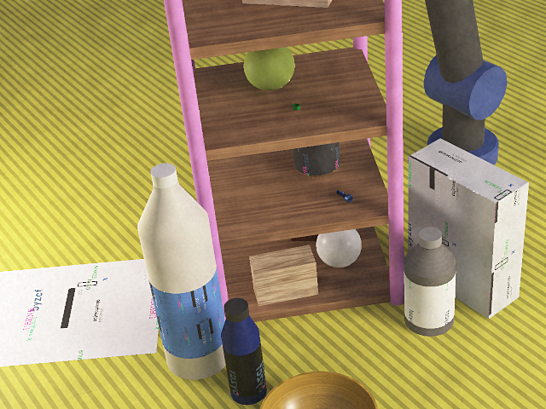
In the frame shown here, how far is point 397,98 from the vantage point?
1.15m

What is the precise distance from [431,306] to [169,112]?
78.3cm

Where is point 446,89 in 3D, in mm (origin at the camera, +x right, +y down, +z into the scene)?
(279, -186, 1526)

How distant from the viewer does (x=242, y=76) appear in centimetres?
132.1

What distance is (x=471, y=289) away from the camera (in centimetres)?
131.6

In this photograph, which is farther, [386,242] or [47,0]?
[47,0]

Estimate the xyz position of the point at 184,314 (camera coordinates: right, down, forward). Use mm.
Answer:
(-112, 140, 1202)

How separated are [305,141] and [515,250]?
333mm

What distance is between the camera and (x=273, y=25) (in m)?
1.12

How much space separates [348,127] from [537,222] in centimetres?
44.5

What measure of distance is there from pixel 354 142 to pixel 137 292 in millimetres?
395

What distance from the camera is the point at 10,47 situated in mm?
2147

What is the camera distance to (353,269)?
1402 mm

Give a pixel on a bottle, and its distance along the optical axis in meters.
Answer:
(429, 285), 1.244 meters

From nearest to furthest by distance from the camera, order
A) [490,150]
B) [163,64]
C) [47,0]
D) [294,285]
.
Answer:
[294,285] < [490,150] < [163,64] < [47,0]

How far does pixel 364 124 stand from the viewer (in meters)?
1.19

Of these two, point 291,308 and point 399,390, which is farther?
point 291,308

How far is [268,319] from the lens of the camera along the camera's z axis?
4.435 ft
